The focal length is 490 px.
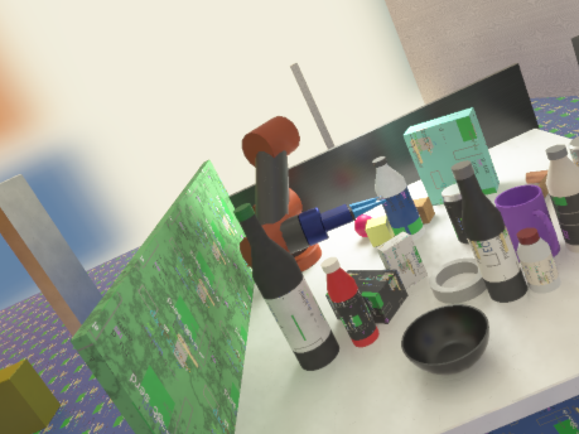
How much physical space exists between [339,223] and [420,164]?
12.96 inches

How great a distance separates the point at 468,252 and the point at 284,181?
1.317 feet

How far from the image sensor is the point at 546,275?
72.1 cm

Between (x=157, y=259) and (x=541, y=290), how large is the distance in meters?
0.60

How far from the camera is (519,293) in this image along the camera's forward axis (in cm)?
74.7

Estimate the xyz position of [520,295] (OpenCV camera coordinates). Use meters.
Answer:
(0.361, 0.123, 0.749)

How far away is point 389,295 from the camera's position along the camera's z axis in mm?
860

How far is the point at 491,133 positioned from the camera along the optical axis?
4.438 ft

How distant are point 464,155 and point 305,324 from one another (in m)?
0.57

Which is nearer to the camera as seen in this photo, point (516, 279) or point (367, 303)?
point (516, 279)

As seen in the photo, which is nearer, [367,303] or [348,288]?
[348,288]

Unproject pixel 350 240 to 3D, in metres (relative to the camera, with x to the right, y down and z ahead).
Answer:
(0.156, 0.060, 1.244)

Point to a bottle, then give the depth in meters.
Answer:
[350,304], 0.800 meters

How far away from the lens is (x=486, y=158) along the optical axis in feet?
3.57

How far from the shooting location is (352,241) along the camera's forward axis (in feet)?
4.04

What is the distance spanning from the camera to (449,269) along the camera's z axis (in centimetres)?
88.2

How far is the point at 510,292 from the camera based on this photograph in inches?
29.36

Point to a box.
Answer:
[449, 149]

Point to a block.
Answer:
(379, 230)
